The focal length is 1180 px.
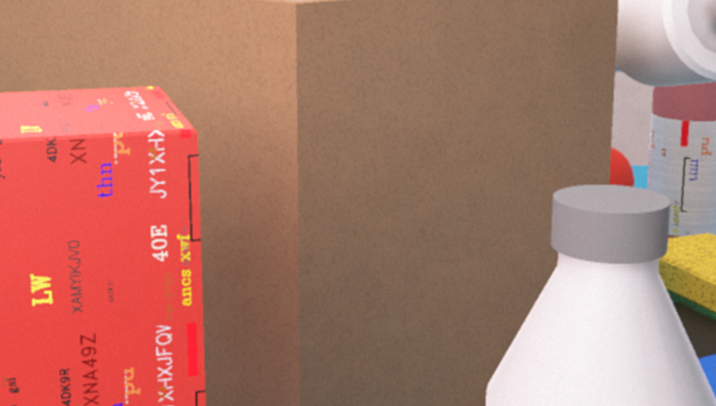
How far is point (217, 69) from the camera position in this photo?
432 millimetres

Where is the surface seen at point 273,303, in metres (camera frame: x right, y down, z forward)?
(-0.031, 0.037, 0.434)

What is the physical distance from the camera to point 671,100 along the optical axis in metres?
0.847

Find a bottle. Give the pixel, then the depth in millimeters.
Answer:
[602,356], 294 millimeters

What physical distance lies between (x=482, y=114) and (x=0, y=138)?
242 millimetres

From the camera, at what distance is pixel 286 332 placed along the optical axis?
43.1cm

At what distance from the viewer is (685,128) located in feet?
2.772

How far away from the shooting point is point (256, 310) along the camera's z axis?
0.441 meters

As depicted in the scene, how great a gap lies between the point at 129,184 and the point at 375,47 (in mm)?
160

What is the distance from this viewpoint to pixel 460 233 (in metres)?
0.483

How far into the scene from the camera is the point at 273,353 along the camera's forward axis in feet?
1.440

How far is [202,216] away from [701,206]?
20.01 inches

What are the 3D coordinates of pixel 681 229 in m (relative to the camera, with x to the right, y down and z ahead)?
(0.238, 0.020, 0.863)

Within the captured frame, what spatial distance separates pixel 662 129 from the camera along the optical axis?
2.814 ft
